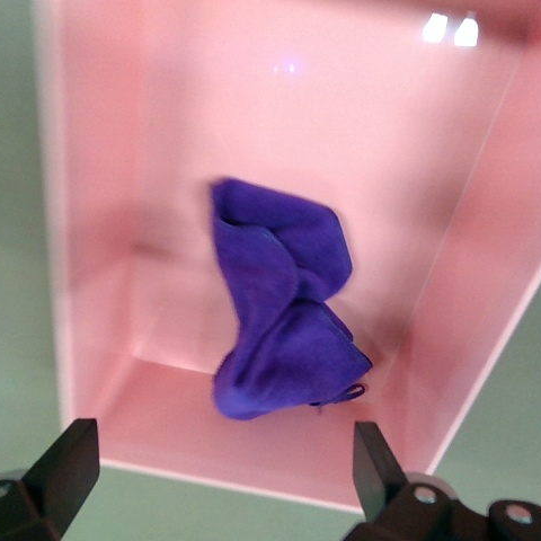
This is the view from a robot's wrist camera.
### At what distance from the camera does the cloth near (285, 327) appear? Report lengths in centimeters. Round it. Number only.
31

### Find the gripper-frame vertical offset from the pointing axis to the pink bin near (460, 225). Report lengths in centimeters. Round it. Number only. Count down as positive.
-8

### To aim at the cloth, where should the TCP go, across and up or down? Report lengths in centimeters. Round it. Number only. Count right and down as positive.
(3, 0)

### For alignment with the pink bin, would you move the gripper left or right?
right

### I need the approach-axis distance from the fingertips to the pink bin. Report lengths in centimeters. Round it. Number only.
14

